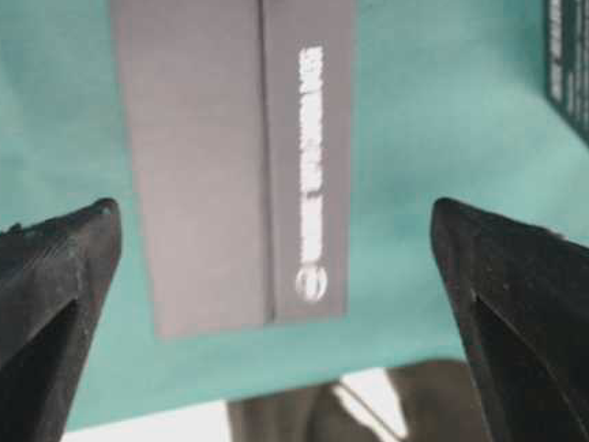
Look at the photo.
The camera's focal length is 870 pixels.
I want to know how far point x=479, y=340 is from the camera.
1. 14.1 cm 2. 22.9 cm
1. 14.1 cm
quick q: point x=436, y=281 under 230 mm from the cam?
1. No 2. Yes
1. No
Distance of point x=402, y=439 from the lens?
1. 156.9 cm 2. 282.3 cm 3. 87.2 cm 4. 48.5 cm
3. 87.2 cm
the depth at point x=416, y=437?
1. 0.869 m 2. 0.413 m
1. 0.869 m
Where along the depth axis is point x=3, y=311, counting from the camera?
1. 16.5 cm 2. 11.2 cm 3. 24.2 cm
2. 11.2 cm
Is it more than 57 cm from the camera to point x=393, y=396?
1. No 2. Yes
2. Yes
